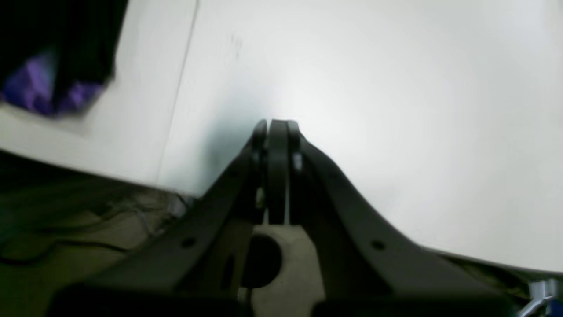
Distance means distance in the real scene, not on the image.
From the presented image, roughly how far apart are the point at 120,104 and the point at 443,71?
0.25 metres

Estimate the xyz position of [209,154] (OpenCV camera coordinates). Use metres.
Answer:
(-0.055, -0.003, 0.182)

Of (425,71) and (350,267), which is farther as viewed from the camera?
(425,71)

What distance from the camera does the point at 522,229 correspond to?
19.7 cm

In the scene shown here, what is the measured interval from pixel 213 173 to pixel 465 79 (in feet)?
0.68

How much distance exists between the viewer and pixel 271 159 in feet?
0.29

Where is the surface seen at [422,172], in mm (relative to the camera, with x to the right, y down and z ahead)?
(110, 11, 190)

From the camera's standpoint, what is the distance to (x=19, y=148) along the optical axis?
17.6 cm

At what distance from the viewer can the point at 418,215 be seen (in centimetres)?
19.2

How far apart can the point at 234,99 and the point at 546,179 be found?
261mm

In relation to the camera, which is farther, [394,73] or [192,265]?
[394,73]

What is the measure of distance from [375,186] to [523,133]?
0.421 ft

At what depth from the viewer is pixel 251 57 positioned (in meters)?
0.18

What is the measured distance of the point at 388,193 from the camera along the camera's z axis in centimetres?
19.0

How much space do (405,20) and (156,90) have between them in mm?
194

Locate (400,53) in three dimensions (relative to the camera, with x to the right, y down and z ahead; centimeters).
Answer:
(9.0, -8.1, 18.3)

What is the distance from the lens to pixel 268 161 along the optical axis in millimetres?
91

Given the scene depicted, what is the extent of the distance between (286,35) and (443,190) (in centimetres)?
17.3

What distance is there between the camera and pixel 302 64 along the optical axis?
7.12 inches

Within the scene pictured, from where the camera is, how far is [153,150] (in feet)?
0.59
